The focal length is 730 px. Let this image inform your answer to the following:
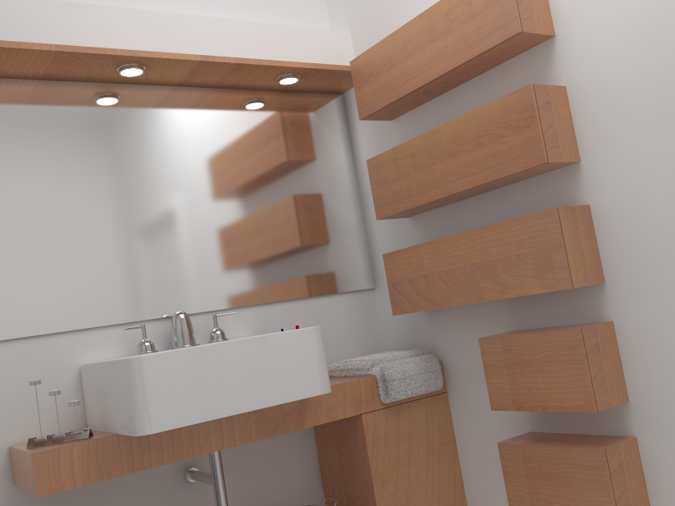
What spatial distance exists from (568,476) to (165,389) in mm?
1224

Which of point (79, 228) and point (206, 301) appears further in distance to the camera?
point (206, 301)

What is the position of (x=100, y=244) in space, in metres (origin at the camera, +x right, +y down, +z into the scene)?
(-0.84, -0.03, 2.56)

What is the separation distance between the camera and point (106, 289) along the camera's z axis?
2549 mm

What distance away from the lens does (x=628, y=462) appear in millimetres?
2143

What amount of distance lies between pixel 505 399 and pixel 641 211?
2.43 ft

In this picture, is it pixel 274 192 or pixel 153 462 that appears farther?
pixel 274 192

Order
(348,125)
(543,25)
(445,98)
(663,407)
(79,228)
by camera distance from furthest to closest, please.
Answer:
(348,125)
(445,98)
(79,228)
(543,25)
(663,407)

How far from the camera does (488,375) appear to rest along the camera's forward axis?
2.44 metres

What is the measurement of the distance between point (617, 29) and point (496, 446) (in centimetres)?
148

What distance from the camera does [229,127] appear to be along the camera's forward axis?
2.92 m

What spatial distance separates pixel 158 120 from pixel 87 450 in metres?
1.26

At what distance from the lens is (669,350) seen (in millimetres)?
2070

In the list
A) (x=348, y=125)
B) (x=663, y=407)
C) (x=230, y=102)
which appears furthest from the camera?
(x=348, y=125)

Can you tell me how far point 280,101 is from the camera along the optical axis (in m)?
3.08

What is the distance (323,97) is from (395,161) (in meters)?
0.64

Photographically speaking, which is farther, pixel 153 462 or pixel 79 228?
pixel 79 228

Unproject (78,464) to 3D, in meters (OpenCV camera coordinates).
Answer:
(-0.74, 0.60, 2.08)

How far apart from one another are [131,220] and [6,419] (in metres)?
0.78

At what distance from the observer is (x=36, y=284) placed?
7.96ft

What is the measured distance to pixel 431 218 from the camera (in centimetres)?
285

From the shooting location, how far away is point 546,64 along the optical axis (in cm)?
233

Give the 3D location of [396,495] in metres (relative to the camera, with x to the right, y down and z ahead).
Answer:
(0.21, 0.88, 2.65)
